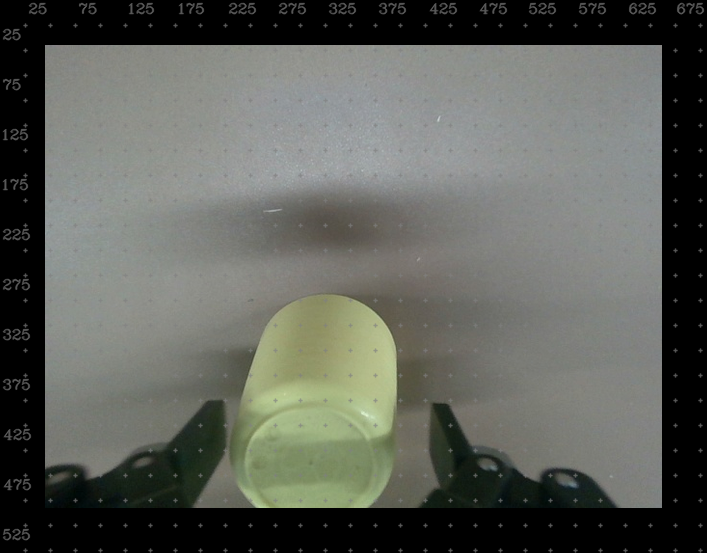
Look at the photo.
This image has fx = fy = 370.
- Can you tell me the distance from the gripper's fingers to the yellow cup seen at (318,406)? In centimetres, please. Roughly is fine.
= 5
